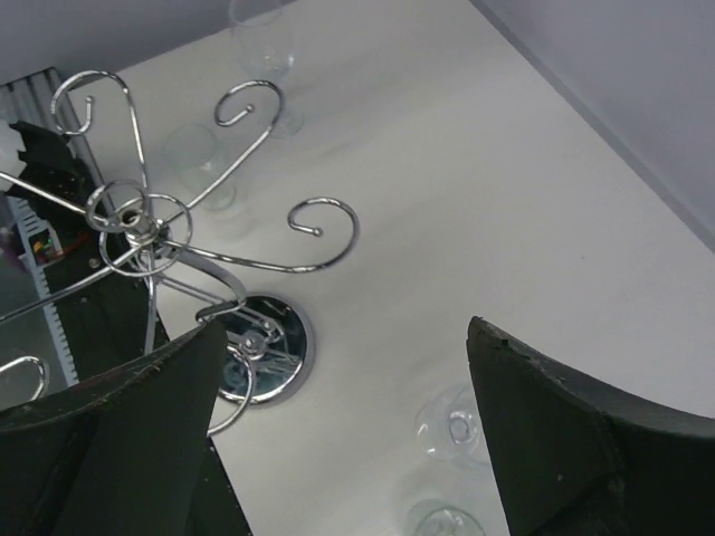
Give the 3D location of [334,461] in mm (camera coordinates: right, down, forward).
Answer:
(-27, 221, 508)

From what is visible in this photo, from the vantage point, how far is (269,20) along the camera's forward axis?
55.4 centimetres

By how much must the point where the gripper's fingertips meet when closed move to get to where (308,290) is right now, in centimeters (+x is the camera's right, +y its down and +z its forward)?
(-6.1, 0.5, 43.8)

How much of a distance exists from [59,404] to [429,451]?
0.49 meters

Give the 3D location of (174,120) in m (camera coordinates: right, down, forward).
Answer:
(-0.292, -0.243, 0.695)

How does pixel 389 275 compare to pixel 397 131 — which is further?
pixel 397 131

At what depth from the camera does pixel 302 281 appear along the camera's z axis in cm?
59.2

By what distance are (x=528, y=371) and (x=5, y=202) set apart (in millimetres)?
784

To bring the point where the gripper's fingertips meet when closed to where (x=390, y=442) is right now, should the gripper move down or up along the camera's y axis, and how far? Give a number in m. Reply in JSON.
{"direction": "down", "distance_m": 0.182}

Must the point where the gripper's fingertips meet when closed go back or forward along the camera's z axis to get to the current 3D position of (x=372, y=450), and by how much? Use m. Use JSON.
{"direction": "forward", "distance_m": 0.363}

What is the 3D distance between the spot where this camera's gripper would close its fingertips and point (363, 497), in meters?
0.42

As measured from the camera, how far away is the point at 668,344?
21.96 inches

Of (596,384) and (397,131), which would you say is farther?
(397,131)

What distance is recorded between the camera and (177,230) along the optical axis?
2.041 ft

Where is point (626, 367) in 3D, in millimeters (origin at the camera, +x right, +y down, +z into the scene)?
(339, 121, 547)

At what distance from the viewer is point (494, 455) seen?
12.1 cm

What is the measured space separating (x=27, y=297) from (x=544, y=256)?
2.318ft

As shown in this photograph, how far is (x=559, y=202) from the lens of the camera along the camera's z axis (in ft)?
2.09

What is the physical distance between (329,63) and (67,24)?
421 millimetres

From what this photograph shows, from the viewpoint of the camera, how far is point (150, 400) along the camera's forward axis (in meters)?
0.09

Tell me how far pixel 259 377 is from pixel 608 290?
1.545 ft

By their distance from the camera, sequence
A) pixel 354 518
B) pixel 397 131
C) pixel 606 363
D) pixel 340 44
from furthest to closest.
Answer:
pixel 340 44, pixel 397 131, pixel 606 363, pixel 354 518

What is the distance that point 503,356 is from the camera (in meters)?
0.11

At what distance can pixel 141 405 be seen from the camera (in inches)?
3.56

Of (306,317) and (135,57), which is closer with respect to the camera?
(306,317)

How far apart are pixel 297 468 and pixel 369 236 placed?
12.28 inches

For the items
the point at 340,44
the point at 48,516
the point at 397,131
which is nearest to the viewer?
the point at 48,516
